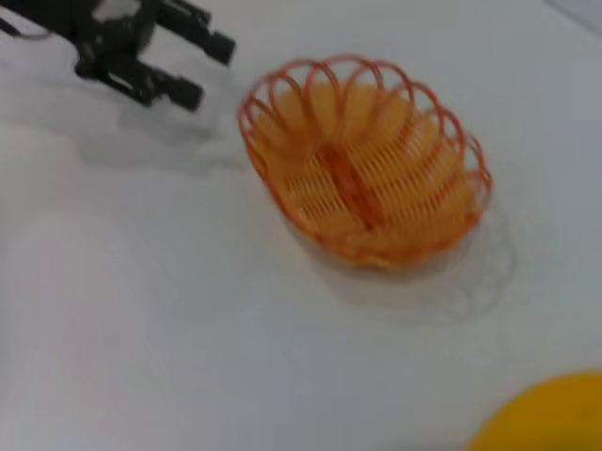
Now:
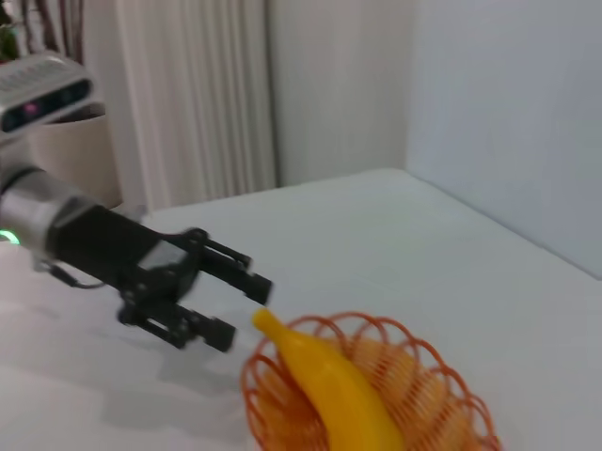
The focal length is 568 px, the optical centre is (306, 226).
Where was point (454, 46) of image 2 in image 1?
out of view
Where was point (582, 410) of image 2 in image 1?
[559, 147]
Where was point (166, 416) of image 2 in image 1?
[159, 161]
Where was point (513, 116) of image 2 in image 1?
out of view
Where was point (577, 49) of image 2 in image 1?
out of view
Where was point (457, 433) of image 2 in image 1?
[448, 168]
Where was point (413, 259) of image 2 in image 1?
[398, 1]
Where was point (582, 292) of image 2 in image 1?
[568, 36]
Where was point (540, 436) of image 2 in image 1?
[518, 171]
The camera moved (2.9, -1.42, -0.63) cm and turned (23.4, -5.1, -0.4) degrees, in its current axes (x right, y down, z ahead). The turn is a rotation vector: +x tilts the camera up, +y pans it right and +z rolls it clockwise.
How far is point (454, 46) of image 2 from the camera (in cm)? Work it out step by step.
In image 1: out of view, so can't triangulate
Depth ≈ 65.3 cm
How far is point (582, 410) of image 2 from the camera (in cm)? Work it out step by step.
In image 1: (559, 147)
Lens distortion: small
With the camera's turn undone = (559, 147) rotated by (-23.4, 5.1, 0.4) degrees = (631, 387)
Disparity in x = 631 - 582 = 49 px
Pixels from centre = 631 - 306 = 325 px
Depth = (focal length × move right - pixels from centre × move ahead) / disparity = (568 × 2.9 - 325 × (-0.63)) / 49 = (1647.2 - (-204.75)) / 49 = 1851.95 / 49 = 37.8 cm
